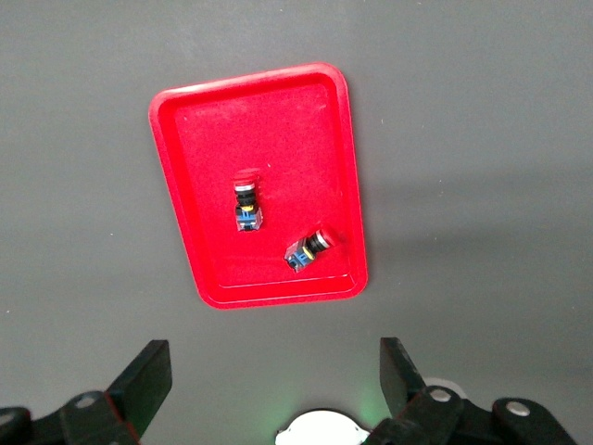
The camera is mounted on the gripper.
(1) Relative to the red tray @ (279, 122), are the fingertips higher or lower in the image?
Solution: Lower.
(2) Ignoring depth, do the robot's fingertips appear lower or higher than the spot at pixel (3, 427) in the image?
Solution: Higher.
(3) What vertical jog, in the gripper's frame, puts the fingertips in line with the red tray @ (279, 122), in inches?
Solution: 6.9 inches up.
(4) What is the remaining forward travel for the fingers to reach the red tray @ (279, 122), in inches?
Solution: 13.5 inches.
